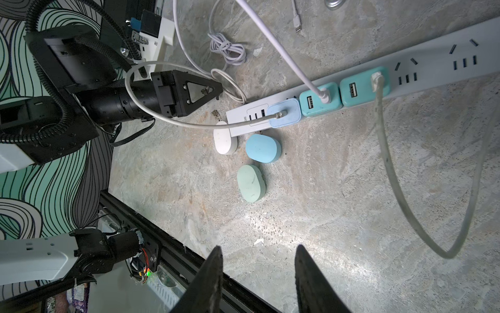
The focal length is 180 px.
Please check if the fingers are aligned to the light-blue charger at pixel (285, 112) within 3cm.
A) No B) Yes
A)
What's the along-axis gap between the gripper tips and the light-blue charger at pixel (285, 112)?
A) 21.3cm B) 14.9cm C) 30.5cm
B)
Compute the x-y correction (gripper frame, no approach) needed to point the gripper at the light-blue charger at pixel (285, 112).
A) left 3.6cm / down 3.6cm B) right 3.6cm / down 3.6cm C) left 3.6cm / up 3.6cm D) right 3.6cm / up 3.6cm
D)
